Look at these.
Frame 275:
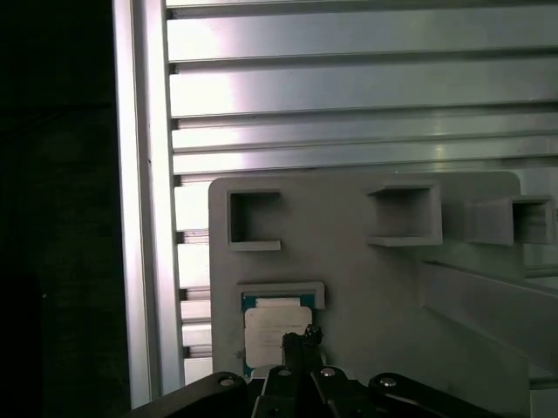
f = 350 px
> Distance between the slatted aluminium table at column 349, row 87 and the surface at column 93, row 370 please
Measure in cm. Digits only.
117
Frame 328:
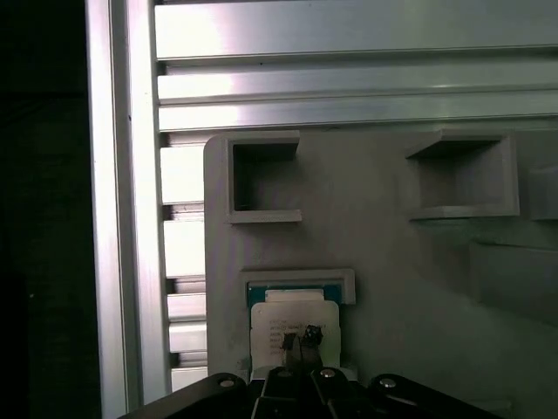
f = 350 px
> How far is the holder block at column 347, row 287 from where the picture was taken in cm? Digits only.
17
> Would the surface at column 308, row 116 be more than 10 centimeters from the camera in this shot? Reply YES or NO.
YES
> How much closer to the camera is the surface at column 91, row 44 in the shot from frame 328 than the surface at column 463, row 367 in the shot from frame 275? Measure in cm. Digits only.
5
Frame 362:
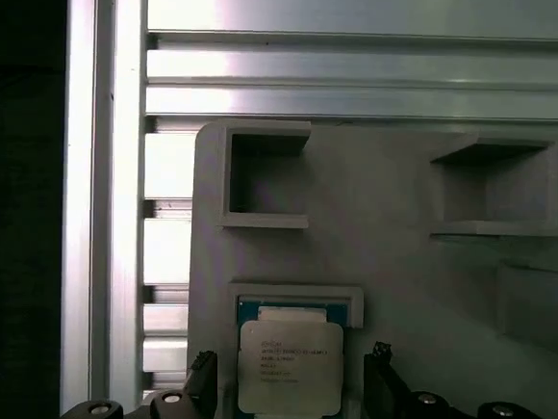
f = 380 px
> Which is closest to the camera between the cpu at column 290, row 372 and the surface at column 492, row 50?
cpu at column 290, row 372
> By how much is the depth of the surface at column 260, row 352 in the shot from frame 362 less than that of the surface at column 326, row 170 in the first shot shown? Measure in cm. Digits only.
9
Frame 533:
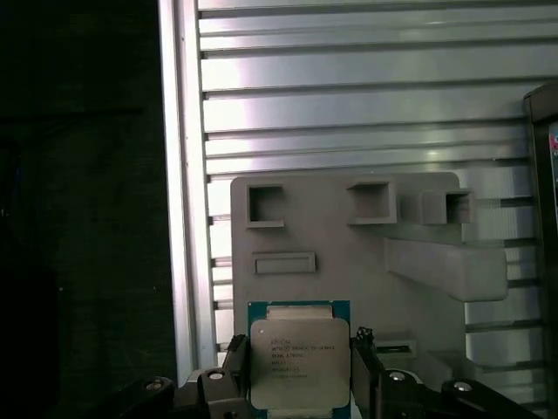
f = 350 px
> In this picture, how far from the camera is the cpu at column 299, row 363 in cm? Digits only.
15
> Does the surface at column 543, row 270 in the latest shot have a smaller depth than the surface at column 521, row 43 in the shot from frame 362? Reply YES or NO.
NO
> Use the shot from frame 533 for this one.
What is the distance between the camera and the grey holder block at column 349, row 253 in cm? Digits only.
32
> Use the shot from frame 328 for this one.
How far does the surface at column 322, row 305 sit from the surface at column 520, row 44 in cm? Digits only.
18
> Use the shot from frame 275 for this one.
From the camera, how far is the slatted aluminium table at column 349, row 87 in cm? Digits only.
24
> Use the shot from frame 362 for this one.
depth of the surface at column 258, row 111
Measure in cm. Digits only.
18
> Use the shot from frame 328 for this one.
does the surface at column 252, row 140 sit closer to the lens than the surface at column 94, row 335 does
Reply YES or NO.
YES
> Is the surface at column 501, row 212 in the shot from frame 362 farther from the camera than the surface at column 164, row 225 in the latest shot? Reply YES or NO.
NO
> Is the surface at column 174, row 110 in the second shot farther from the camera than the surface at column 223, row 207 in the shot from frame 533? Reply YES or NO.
NO
